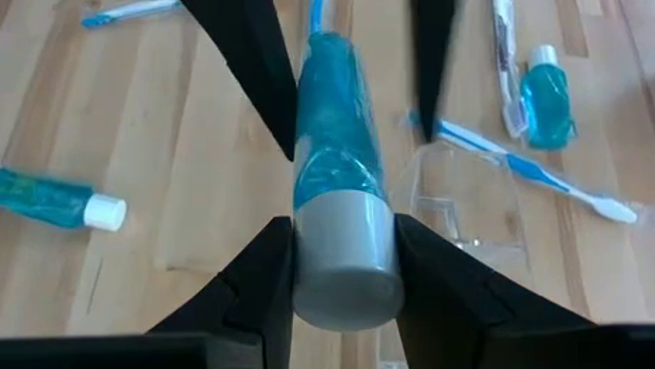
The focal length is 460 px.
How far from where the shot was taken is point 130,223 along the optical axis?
31.8 cm

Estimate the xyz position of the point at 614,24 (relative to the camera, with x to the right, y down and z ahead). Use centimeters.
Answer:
(27.3, -15.3, 44.0)

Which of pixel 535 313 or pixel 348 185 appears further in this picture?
pixel 348 185

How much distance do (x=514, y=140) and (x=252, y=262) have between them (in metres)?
0.346

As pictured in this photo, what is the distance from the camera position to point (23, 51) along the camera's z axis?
356 millimetres

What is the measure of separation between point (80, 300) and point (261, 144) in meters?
0.164

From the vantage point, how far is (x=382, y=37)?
403mm

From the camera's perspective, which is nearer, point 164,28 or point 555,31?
point 164,28

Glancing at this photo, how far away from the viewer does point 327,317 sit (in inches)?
3.53

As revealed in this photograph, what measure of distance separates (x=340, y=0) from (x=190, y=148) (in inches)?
7.64

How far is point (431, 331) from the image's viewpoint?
7.9cm

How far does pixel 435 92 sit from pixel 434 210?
239mm

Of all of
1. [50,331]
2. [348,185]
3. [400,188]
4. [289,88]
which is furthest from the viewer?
[400,188]

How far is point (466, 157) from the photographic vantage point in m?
0.370

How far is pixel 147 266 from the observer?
309 millimetres

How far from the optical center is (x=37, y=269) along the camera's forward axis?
29.9 cm

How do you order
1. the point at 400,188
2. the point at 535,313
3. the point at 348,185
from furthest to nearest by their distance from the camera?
the point at 400,188
the point at 348,185
the point at 535,313

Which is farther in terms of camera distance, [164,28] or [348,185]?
[164,28]

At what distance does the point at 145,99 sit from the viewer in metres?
0.354

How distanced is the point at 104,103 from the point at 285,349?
327 mm

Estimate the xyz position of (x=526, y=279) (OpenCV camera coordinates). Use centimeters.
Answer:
(14.2, 6.8, 34.0)

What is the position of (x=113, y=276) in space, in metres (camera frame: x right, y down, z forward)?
(-0.144, 0.062, 0.304)

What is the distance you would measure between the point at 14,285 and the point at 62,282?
0.100 ft
